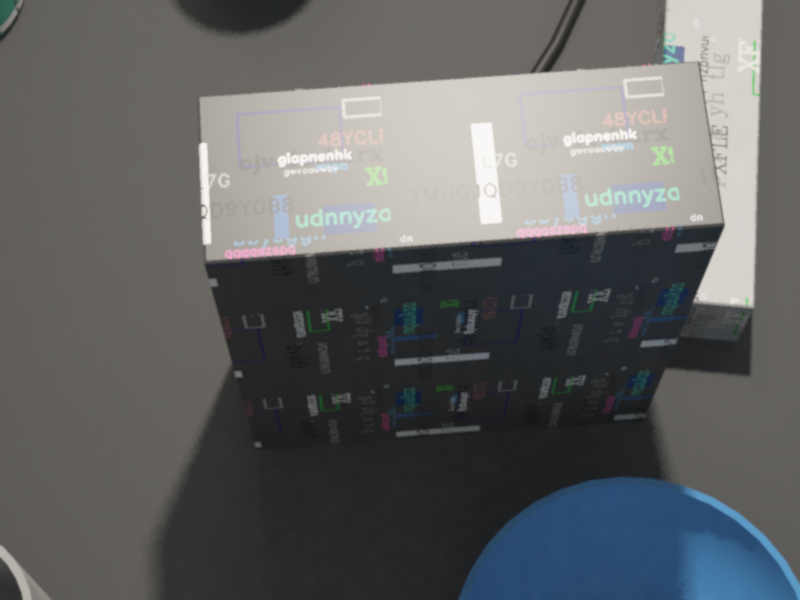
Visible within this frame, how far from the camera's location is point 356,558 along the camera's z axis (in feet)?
2.462

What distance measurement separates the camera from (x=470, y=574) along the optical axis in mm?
703

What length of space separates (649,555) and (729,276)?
0.122 m

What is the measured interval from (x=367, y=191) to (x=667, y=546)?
242 millimetres

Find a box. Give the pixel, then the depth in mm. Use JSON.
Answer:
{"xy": [456, 249], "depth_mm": 574}

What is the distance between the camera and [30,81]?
83.3 centimetres

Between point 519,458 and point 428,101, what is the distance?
226 mm

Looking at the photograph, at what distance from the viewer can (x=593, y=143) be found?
0.583 metres

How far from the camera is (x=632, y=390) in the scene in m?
0.729

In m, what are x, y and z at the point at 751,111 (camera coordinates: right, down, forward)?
(0.154, -0.082, 0.778)

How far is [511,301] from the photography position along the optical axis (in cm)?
62.2

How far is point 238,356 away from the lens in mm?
653

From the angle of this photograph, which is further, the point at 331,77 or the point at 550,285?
the point at 331,77

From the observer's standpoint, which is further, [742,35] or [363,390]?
[742,35]

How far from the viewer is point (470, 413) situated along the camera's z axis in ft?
2.431

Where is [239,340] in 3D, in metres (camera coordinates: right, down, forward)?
(-0.057, 0.014, 0.637)

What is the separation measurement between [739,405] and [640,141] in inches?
8.87

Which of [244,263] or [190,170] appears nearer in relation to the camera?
[244,263]
